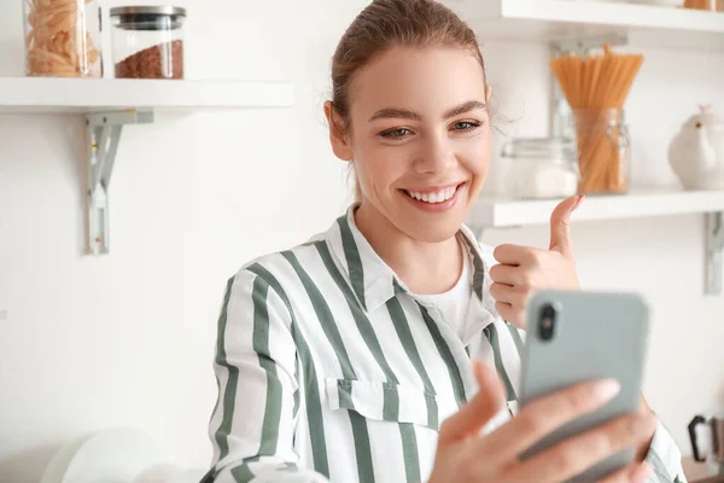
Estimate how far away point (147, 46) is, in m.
1.285
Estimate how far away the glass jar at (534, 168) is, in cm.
169.6
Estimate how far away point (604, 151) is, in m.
1.813
